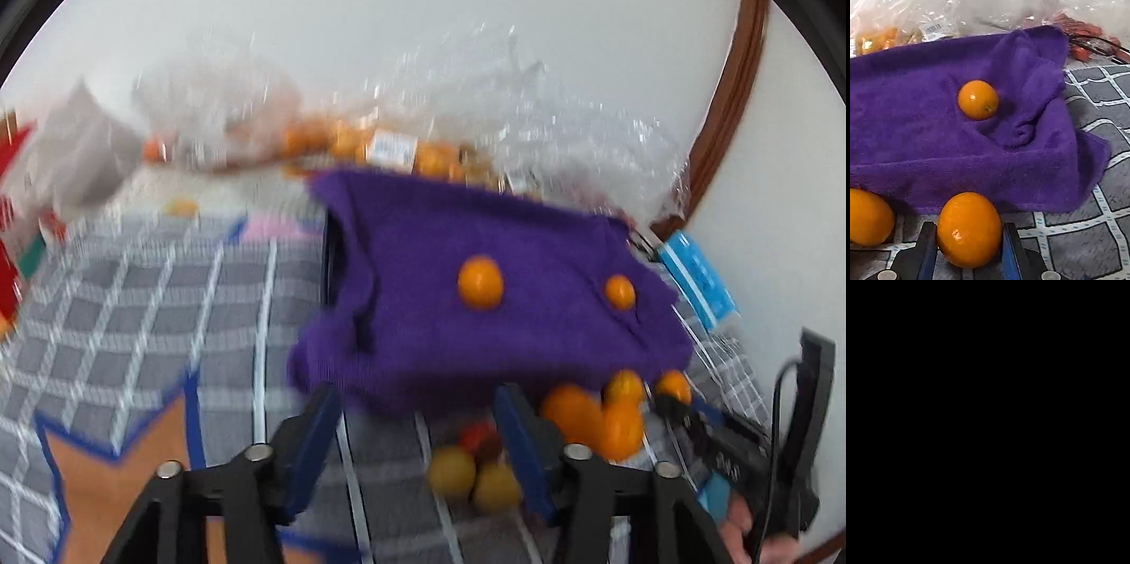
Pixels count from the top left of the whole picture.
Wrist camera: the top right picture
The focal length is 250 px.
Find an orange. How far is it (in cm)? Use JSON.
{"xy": [969, 234], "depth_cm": 10.2}
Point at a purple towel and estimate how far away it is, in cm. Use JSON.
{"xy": [900, 142], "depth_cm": 19.3}
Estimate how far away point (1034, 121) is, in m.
0.176
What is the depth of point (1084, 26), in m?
0.292
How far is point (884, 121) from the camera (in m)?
0.218
